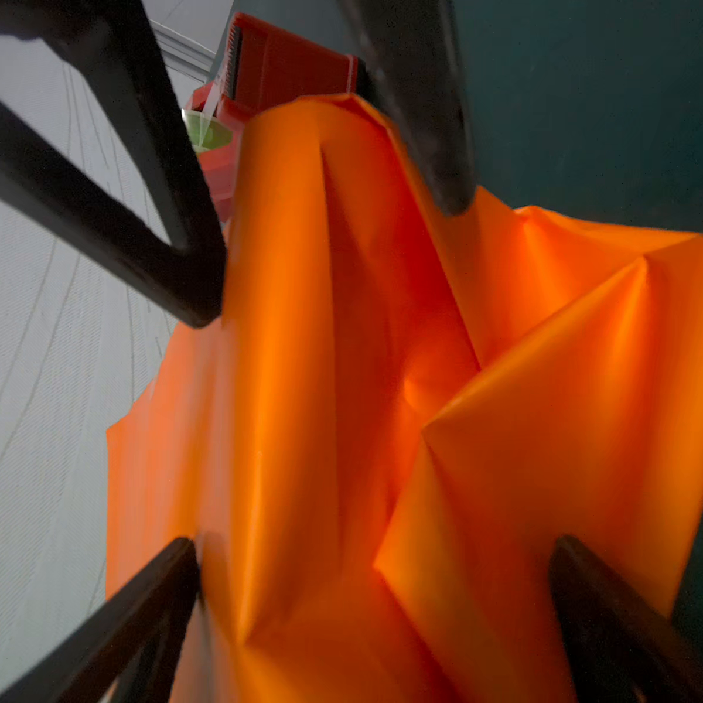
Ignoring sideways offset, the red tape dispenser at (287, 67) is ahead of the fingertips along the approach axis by 5.8 inches.
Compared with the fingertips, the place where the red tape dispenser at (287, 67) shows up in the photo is higher.
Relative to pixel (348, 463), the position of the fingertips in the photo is lower.
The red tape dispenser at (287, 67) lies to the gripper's left.
